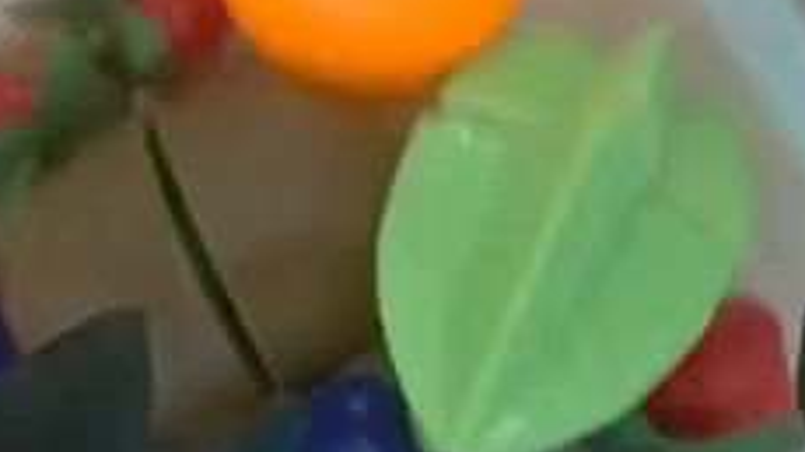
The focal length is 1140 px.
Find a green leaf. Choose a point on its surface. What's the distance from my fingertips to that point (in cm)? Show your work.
Where the fingertips would meet: at (481, 344), depth ≈ 10.9 cm
Green leaf: at (561, 247), depth ≈ 15.1 cm
Ahead = object depth - fingertip depth = 15.1 - 10.9 = 4.2 cm
Right of the fingertips ≈ 1.5 cm
Down from the fingertips ≈ -0.6 cm
Straight-line distance = √(ahead² + right² + down²) = √(4.2² + 1.5² + (-0.6)²) = 4.5 cm
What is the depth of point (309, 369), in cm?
16.9
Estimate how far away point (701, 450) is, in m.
0.163
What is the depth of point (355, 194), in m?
0.168
